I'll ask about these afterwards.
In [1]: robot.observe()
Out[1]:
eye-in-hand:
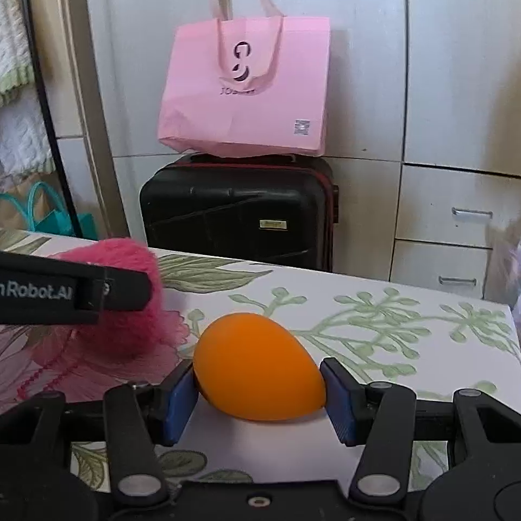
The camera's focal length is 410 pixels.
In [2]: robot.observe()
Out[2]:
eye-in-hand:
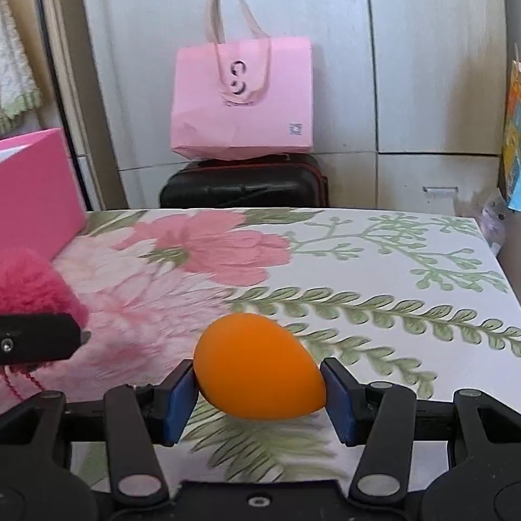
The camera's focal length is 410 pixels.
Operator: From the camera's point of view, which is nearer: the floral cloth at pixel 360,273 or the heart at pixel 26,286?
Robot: That would be the heart.
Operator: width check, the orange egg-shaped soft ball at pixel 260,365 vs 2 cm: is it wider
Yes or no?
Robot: Yes
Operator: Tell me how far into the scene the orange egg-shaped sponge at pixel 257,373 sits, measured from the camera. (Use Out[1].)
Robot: That's 13.1 cm.
